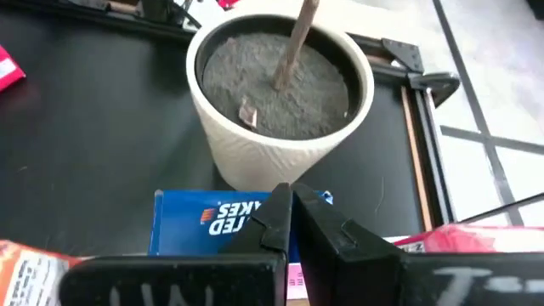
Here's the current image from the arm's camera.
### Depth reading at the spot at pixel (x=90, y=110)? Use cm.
It's 30 centimetres away.

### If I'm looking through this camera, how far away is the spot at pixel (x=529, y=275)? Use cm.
3 centimetres from the camera.

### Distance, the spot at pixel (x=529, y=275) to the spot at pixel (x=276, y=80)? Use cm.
My estimate is 18 centimetres.

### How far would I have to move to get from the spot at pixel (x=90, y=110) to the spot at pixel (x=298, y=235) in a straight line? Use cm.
My estimate is 31 centimetres.

